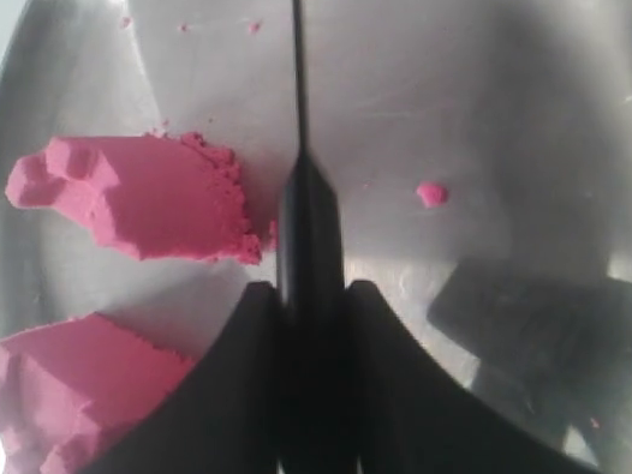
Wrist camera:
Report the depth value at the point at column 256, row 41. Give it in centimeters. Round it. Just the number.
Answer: 19
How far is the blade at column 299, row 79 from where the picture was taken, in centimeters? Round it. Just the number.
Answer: 18
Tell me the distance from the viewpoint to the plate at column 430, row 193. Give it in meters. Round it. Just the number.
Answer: 0.16
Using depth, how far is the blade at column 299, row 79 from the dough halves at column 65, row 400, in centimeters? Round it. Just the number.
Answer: 12
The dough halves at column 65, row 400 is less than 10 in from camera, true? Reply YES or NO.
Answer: YES
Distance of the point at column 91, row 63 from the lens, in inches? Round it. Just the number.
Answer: 9
